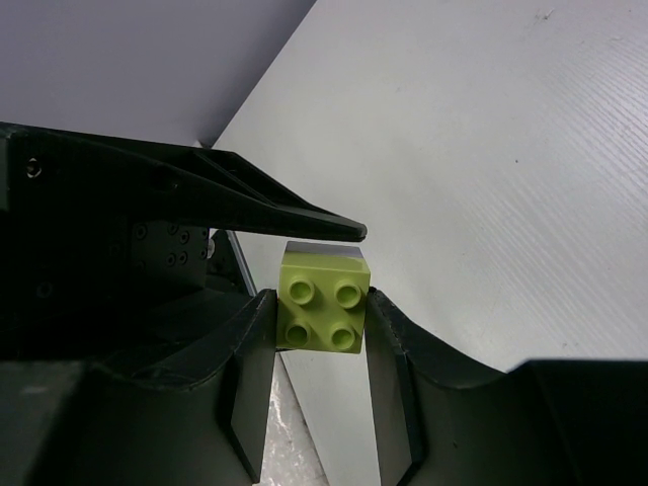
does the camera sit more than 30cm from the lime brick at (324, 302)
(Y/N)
N
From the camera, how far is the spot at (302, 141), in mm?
Roughly 502mm from the viewpoint.
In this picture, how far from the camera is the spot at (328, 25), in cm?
Around 50.6cm.
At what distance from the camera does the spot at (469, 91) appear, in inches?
Roughly 14.2in.
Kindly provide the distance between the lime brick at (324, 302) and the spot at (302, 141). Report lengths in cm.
39.3cm
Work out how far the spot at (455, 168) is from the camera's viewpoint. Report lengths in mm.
Close to 356mm.
